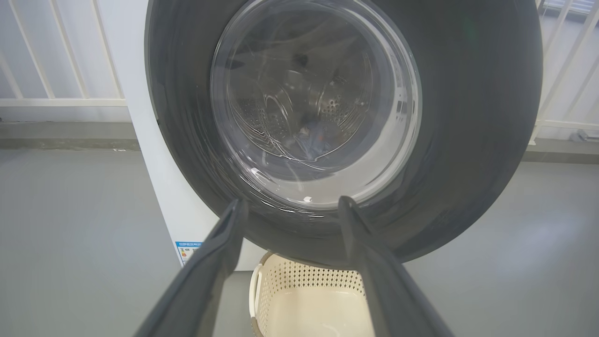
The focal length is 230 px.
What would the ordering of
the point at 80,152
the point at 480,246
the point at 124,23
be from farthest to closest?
1. the point at 80,152
2. the point at 480,246
3. the point at 124,23

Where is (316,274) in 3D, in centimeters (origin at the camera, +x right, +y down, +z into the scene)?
(4.0, 27.2, 56.7)

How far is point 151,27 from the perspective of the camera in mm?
294

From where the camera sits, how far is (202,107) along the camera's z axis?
37.0cm

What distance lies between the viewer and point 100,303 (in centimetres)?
51.9

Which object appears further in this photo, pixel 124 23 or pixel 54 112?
pixel 54 112

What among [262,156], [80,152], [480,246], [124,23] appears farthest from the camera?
[80,152]

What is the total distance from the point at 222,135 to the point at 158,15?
190 millimetres

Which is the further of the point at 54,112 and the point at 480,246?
the point at 54,112

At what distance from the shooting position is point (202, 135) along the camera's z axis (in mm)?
384

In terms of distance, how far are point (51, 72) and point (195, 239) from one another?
1126 mm

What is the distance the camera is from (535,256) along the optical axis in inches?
27.50

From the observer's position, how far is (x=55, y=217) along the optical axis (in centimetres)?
71.7

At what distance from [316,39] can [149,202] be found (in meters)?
0.78

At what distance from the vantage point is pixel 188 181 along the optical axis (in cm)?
40.3

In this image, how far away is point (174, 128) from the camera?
363 mm

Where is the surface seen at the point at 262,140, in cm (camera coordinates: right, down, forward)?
(-7.1, -4.8, 43.6)

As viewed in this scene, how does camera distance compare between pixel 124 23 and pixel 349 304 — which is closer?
pixel 124 23

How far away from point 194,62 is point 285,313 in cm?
54.7

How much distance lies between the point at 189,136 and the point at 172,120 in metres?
0.04

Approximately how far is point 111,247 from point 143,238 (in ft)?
0.28

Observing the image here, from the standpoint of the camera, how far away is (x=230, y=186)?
416 millimetres

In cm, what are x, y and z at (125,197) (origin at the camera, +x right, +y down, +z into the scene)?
(-63.5, 11.4, 81.1)
